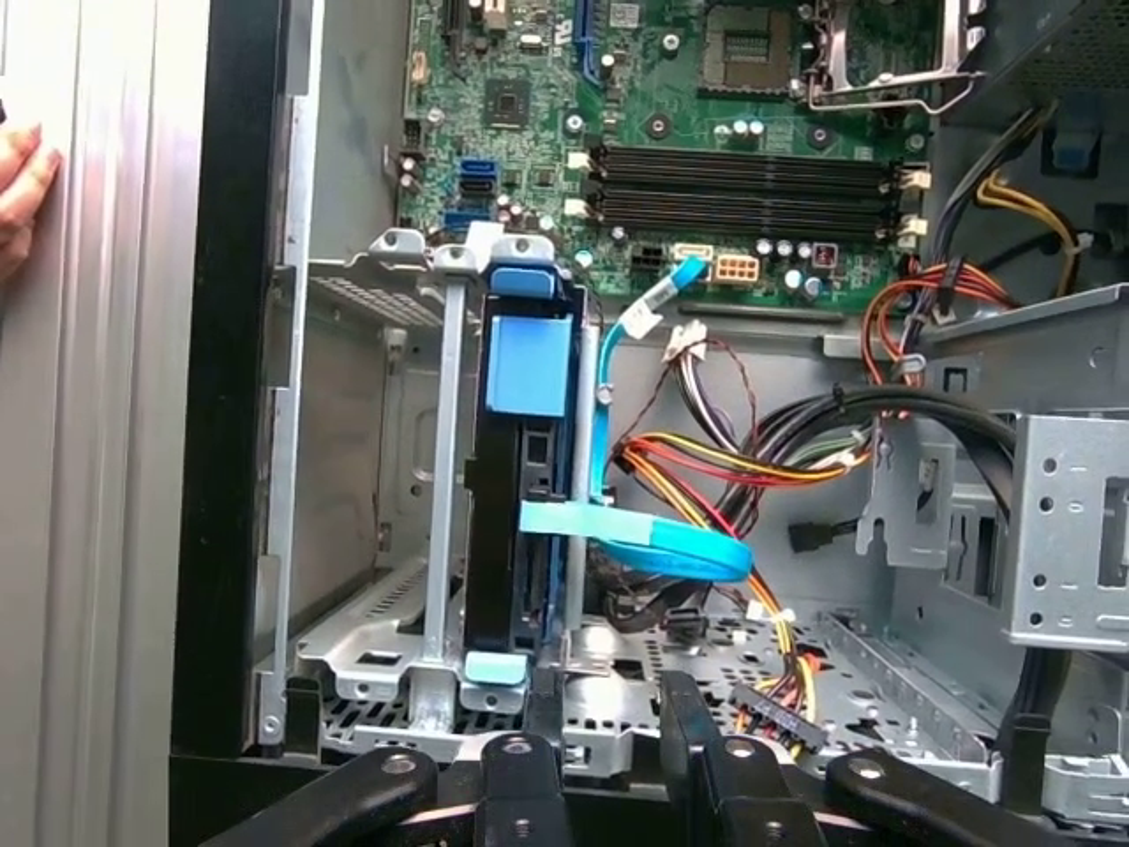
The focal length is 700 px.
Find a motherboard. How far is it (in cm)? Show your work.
Location: (648, 133)
Edge pixels: (404, 131), (924, 159)
Size in the image = √((924 - 404)² + (159 - 131)²) = 521 px
True size ≈ 24.2 cm
Depth = focal length · true size / size in the image = 700 · 24.2 / 521 = 32.5 cm
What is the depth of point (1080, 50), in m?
0.262
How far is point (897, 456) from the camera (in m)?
0.284
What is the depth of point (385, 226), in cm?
32.1
